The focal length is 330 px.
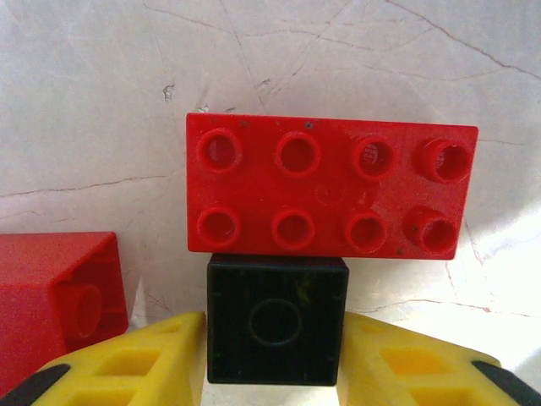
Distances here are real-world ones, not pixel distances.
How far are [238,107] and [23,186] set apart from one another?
64 mm

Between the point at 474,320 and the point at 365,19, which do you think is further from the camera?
the point at 474,320

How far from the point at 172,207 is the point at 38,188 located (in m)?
0.038

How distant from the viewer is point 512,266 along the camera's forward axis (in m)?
0.100

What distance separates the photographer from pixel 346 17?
3.26 inches

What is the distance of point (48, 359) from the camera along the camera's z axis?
2.73 inches

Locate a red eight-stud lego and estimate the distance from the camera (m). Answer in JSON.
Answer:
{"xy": [330, 196], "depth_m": 0.074}

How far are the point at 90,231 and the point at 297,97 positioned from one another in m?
0.069

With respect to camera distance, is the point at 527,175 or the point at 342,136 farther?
the point at 527,175

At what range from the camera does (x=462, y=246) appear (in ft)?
0.322

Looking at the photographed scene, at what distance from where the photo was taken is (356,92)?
0.286 feet

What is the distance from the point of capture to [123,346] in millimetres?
70

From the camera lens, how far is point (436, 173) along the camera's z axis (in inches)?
2.81

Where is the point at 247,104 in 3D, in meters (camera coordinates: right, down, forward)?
(-0.005, -0.026, 0.087)

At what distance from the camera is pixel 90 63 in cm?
8.4

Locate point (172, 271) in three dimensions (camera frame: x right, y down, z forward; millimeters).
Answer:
(-28, 20, 98)

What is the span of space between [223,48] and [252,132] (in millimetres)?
29

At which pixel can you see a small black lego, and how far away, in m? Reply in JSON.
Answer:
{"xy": [275, 320], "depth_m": 0.078}
